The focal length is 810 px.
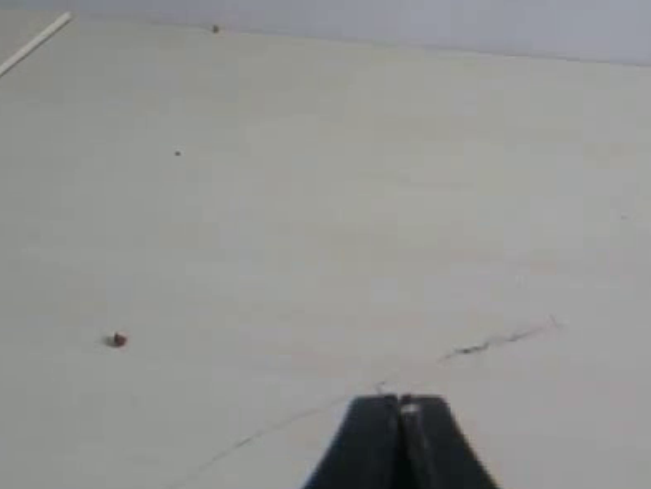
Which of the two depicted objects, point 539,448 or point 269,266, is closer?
point 539,448

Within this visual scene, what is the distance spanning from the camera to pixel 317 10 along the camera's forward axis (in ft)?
2.227

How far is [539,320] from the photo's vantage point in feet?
1.307

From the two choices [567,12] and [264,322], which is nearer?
[264,322]

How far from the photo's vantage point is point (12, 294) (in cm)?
42.4

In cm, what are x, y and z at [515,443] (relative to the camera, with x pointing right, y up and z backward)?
(8.0, -8.3, -33.7)

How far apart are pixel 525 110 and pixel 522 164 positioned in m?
0.080

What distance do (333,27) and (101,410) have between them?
1.389ft

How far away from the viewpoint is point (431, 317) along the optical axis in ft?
1.318

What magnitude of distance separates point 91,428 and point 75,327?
0.067 metres

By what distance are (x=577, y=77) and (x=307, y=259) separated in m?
0.312

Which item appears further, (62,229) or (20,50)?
(20,50)

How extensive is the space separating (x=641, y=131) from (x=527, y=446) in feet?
1.002

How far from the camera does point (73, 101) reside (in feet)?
1.964

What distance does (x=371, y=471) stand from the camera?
0.092 m

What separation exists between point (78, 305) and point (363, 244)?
0.492 ft

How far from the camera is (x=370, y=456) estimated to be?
96 millimetres

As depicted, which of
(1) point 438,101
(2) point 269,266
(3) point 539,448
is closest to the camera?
(3) point 539,448

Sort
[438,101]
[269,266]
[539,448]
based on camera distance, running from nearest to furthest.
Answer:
1. [539,448]
2. [269,266]
3. [438,101]

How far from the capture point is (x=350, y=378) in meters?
0.370

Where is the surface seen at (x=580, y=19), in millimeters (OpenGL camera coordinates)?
(202, 179, -633)

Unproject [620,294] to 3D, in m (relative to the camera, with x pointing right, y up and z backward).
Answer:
(0.153, -0.026, -0.413)

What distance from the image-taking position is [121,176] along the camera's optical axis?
1.687 feet
